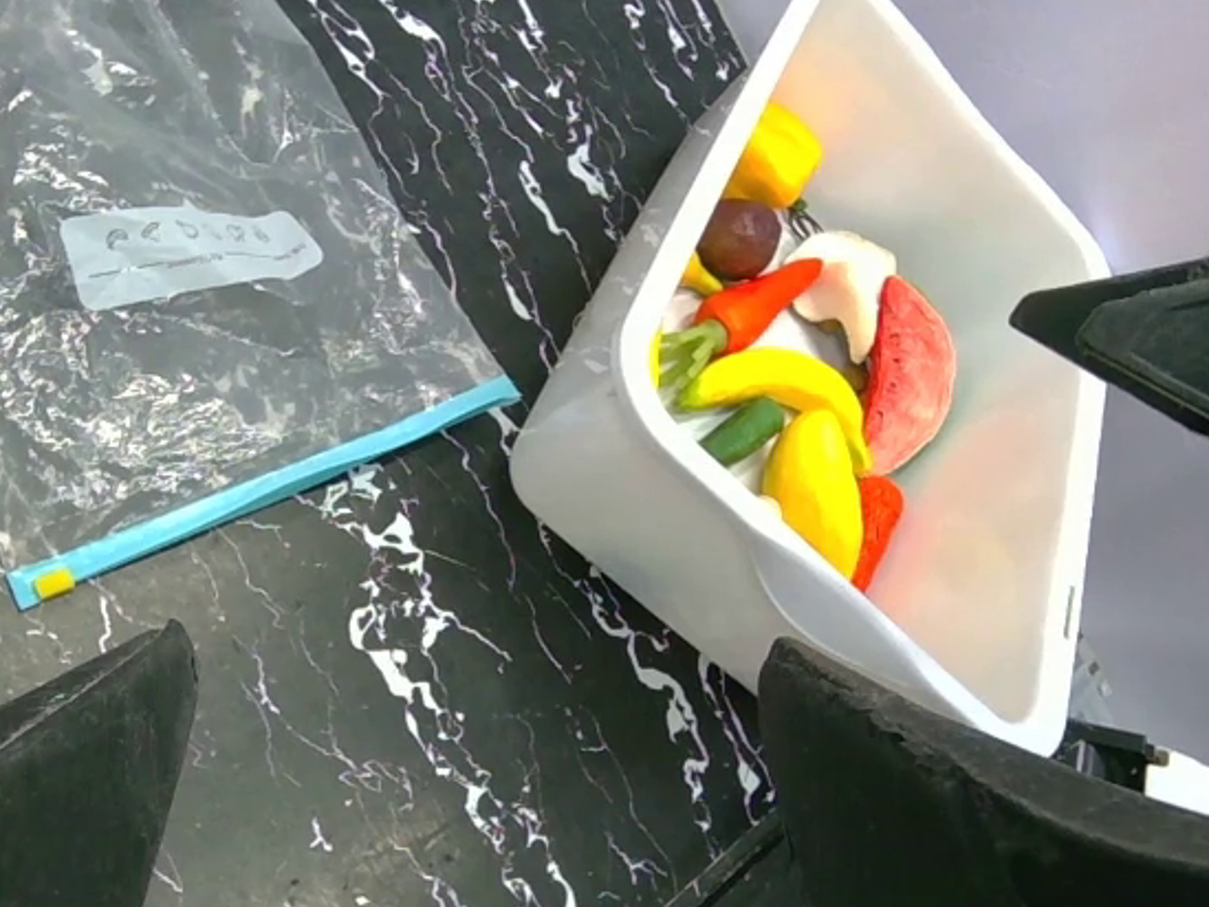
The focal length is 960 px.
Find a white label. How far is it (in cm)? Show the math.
Location: (146, 254)
Opposite edges: (72, 266), (302, 228)
Size in pixels = √((302 - 72)² + (266 - 228)²) = 233 px
True size ≈ 11.9 cm
Depth = focal length × true size / size in pixels = 960 × 11.9 / 233 = 49.0 cm
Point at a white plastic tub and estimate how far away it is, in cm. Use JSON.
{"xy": [956, 632], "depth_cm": 55.2}
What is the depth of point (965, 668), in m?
0.529
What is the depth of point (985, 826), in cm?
7.8
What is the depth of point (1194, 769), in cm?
48.9
